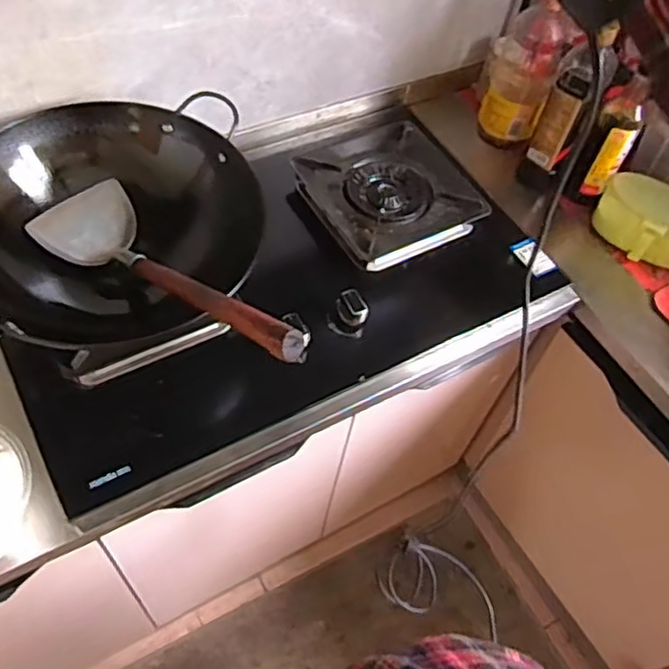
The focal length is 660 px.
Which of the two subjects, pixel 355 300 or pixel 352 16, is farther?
pixel 352 16

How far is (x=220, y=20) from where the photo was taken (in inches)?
33.48

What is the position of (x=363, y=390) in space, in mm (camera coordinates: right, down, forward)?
(39, 74, 878)

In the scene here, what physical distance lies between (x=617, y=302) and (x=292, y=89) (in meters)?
0.56

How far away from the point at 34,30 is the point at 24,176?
0.17 m

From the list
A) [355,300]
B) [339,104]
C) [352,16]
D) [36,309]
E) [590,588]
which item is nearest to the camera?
[36,309]

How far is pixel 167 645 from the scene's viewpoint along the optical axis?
4.115ft

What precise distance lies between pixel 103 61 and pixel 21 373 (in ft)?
1.28

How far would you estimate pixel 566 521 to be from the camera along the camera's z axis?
4.028 feet

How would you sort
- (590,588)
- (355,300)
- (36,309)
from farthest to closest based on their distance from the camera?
(590,588) > (355,300) > (36,309)

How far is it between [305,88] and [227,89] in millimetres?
129

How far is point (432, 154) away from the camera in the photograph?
3.282ft

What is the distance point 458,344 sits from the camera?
2.880 ft

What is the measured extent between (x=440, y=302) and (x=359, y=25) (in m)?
0.62

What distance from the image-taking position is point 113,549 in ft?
4.15

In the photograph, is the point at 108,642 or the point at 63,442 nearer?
the point at 63,442

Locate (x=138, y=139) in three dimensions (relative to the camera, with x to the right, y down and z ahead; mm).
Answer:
(-228, -227, 770)

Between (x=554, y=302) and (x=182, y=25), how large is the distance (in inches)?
24.10

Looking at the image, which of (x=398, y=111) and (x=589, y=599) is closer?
(x=398, y=111)

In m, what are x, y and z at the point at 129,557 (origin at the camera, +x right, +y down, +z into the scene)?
(-0.397, 0.430, 1.281)

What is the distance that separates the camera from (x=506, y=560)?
138.6 cm

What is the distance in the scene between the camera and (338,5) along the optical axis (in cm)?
91.9

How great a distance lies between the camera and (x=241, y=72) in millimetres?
923
